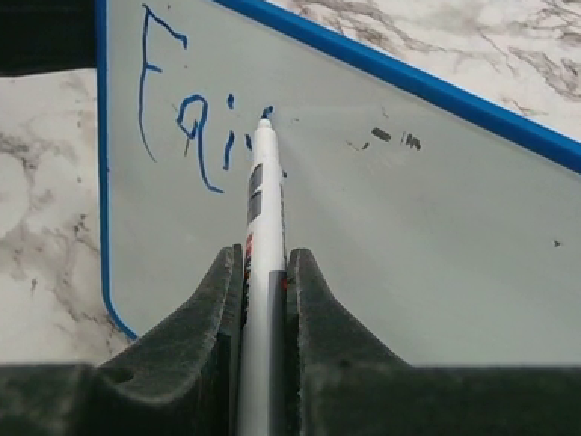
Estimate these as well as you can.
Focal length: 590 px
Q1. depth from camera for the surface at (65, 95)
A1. 46.9 cm

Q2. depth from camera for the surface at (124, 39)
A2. 22.7 cm

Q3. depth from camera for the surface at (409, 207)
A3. 18.3 cm

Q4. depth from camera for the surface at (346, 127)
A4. 18.3 cm

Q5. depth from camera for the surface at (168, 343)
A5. 9.3 cm

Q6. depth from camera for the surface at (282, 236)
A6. 14.9 cm

